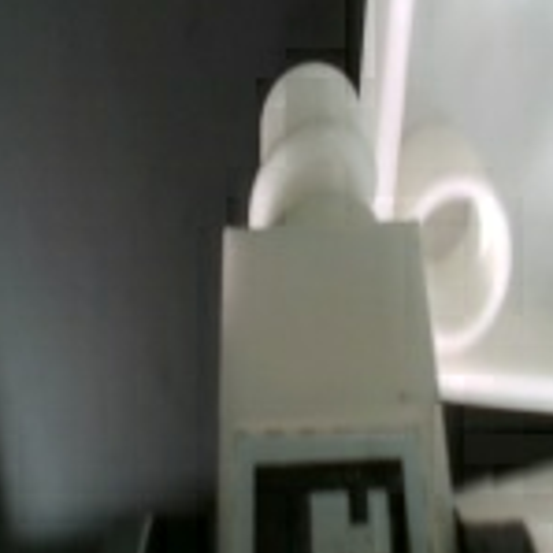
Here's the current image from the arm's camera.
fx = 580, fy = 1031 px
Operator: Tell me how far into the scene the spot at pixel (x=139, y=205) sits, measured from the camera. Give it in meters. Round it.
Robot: Around 0.19 meters.
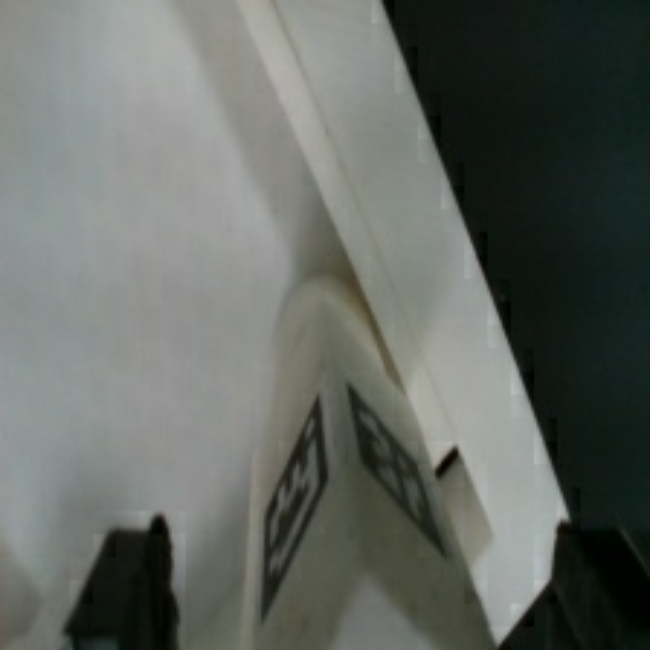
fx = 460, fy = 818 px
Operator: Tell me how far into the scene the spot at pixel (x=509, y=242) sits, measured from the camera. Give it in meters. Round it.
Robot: Around 0.15 meters.
